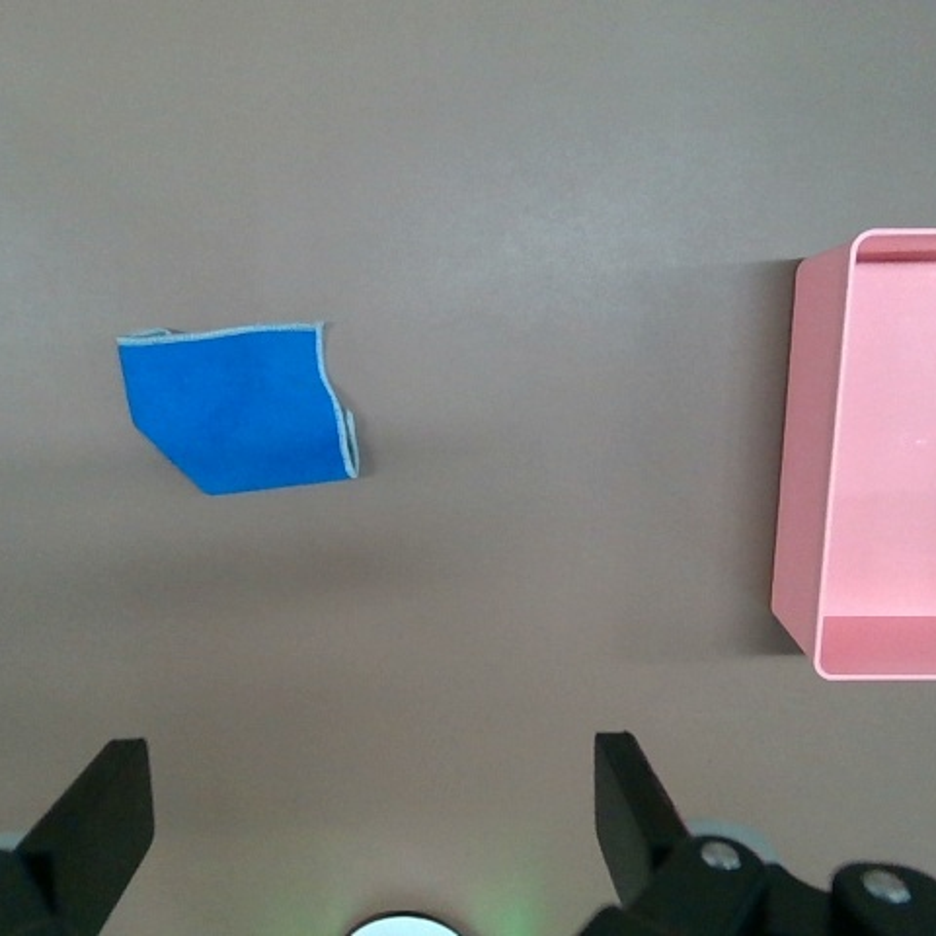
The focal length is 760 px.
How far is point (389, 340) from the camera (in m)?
0.617
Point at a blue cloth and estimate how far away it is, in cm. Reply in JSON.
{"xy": [236, 410], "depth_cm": 61.7}
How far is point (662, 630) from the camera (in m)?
0.654
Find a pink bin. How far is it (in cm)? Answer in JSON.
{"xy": [798, 468], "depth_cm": 58.5}
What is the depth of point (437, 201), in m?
0.595
